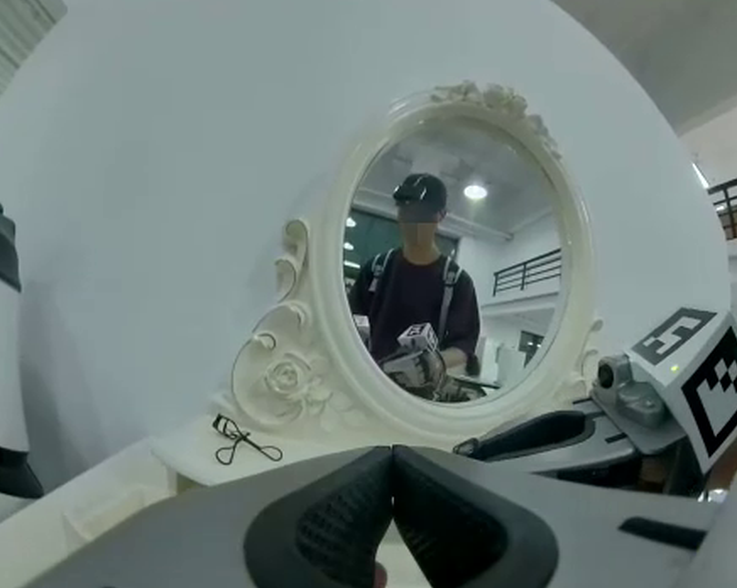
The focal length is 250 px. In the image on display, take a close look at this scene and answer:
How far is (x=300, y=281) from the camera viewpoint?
378 millimetres

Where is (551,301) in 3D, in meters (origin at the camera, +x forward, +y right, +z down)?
(0.459, 0.382, 0.008)

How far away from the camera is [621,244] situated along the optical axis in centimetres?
45.9

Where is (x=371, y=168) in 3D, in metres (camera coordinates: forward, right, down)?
(0.438, 0.002, -0.225)

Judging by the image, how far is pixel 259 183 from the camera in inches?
16.29

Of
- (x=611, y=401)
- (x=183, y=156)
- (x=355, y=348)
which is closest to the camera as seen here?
(x=611, y=401)

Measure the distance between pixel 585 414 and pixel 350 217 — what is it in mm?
409

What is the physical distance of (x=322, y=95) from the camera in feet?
1.433

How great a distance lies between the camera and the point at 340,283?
0.374m

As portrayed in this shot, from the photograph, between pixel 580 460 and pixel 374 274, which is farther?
pixel 374 274

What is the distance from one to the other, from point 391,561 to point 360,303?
0.376 metres

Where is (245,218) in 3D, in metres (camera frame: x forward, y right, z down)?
(0.407, -0.203, -0.127)

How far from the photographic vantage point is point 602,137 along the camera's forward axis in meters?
0.495

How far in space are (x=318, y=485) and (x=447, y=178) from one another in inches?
20.72

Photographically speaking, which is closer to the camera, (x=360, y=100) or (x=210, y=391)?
(x=210, y=391)

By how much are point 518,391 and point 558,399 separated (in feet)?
0.323

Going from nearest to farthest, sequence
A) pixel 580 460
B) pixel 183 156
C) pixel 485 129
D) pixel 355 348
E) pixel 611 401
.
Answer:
pixel 580 460, pixel 611 401, pixel 355 348, pixel 183 156, pixel 485 129

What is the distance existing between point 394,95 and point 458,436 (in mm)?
632

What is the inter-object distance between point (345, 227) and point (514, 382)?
0.404 m

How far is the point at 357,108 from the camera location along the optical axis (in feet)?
1.426

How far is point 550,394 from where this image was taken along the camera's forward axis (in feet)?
1.252

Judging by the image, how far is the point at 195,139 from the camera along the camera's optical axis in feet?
1.373

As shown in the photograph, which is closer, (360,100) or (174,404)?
(174,404)
